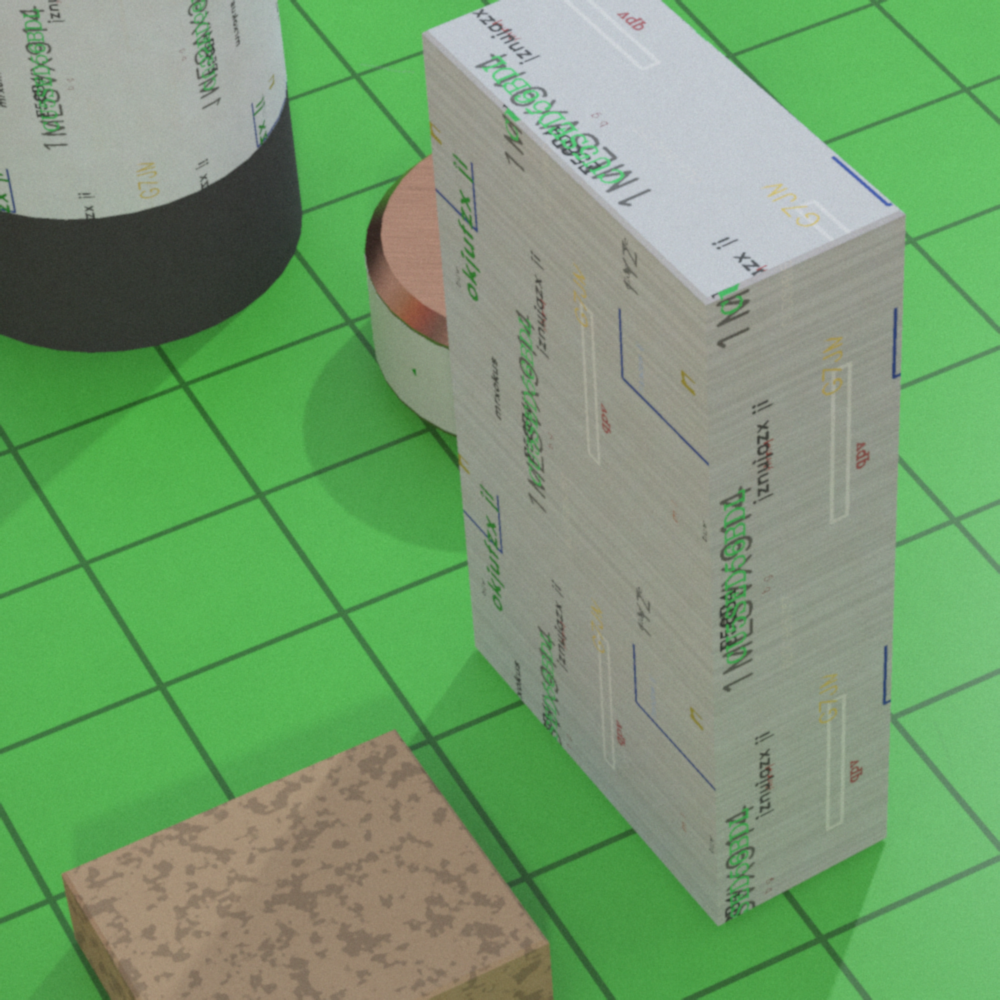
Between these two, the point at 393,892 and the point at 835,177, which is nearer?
the point at 835,177

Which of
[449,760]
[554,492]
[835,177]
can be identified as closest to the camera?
[835,177]

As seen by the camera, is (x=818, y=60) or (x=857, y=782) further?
(x=818, y=60)

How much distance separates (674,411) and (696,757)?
0.277 ft

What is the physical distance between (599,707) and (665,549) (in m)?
0.07

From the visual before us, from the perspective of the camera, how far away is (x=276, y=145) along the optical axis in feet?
2.68

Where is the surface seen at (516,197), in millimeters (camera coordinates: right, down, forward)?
(3, -54, 628)

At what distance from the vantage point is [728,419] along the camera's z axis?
598 mm

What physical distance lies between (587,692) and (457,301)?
83 mm

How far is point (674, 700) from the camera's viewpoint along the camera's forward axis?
0.66 metres

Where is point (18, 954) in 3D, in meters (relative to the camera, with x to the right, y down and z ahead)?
(-0.094, 0.089, 0.693)

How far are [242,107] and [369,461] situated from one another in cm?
8.5

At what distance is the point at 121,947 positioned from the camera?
66.6 cm

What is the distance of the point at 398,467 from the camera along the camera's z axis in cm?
78.7

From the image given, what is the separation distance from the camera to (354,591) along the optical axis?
2.493 ft

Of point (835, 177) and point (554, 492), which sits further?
point (554, 492)

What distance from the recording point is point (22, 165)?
784mm

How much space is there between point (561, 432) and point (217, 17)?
16.9 cm

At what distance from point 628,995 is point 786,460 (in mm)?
123

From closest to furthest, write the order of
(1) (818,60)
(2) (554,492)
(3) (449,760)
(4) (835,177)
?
(4) (835,177) < (2) (554,492) < (3) (449,760) < (1) (818,60)

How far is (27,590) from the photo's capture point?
2.512 ft

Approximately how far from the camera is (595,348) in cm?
62.4

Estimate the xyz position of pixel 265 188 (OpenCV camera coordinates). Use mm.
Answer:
(-54, -72, 817)
